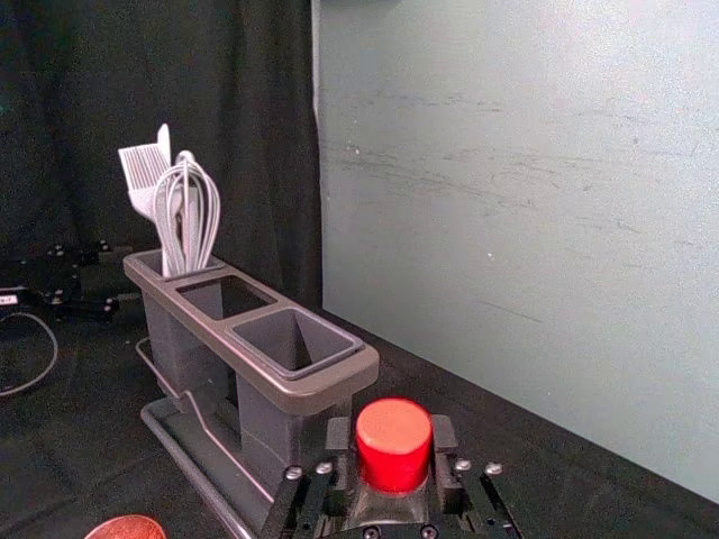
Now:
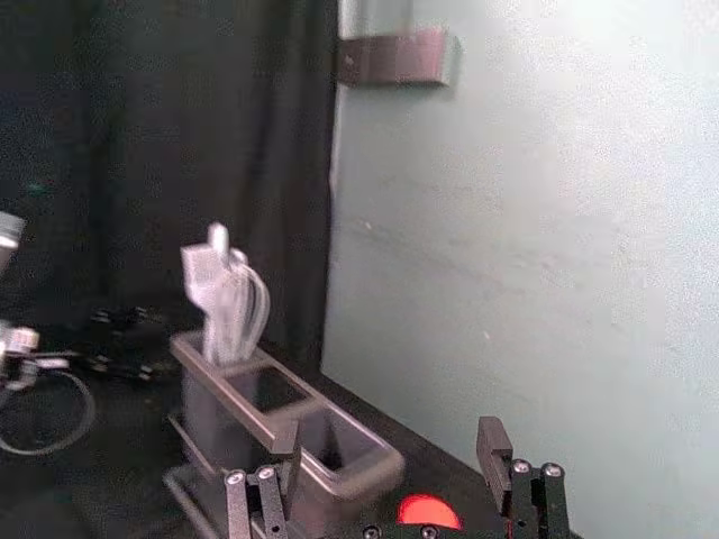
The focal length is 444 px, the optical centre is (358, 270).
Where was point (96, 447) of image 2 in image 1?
[68, 389]
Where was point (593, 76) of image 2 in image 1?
out of view
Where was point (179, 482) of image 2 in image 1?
[155, 417]
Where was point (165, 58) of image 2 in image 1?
out of view
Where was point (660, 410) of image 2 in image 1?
[678, 314]
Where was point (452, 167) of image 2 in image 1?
[441, 73]
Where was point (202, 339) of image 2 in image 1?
[161, 258]
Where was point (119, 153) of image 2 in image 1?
[75, 87]
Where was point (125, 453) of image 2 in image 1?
[99, 393]
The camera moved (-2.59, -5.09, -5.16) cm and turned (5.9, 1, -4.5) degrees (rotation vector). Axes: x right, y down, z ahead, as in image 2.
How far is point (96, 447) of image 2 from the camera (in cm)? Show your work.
Match in image 1: (68, 389)
Lens distortion: small
Without the rotation = (68, 389) rotated by (-5.9, -1, 4.5) degrees = (37, 416)
Parallax in x = 37 - 96 = -59 px
Pixels from centre = 37 - 358 = -321 px
Depth = (focal length · move right - pixels from centre · move ahead) / parallax = (444 · (-2.59) - (-321) · (-5.16)) / (-59) = (-1149.96 - 1656.36) / (-59) = -2806.32 / (-59) = 47.6 cm
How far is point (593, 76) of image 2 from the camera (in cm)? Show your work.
Match in image 1: out of view, so can't triangulate
Depth by eye ≈ 64.2 cm
